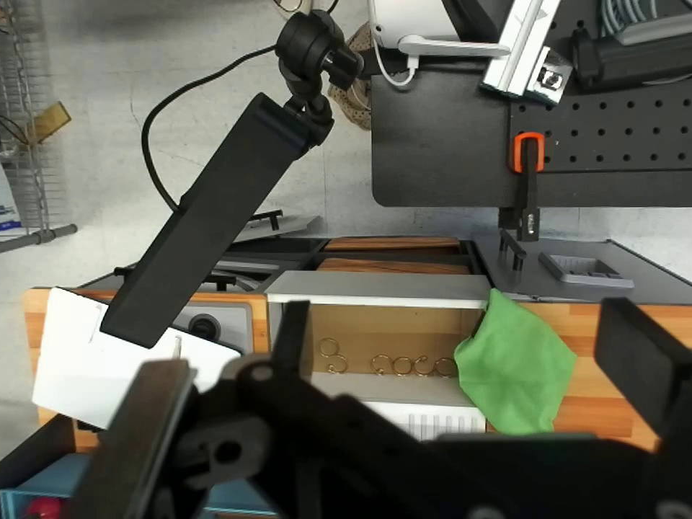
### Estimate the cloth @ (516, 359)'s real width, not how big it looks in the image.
16.0 centimetres.

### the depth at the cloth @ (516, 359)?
75.7 centimetres.

